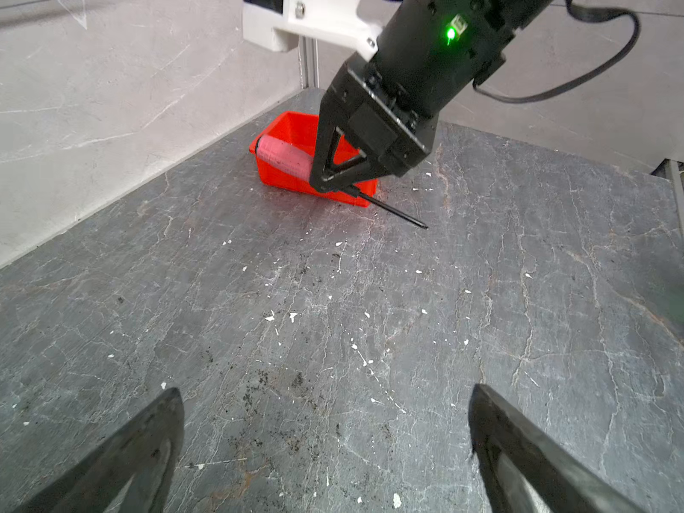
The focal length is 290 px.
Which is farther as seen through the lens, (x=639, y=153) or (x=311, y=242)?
(x=639, y=153)

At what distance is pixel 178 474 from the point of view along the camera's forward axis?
0.227m

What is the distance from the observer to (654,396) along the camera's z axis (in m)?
0.269

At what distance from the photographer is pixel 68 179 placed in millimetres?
398

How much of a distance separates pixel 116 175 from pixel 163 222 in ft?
0.463

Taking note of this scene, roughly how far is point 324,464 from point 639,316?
34.8cm

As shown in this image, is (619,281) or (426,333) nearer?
(426,333)

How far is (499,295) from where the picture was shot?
33.3cm

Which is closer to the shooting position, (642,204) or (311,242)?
(311,242)

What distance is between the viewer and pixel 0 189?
34.2cm

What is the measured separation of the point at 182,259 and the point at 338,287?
0.208m

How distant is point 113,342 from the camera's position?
0.292m

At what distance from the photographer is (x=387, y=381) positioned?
0.273 metres

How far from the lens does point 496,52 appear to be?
5.79 inches

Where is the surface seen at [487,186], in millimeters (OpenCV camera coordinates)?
(225, -103, 458)

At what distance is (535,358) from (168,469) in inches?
12.31

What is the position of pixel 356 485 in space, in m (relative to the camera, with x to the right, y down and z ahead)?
(0.010, 0.163, 0.226)
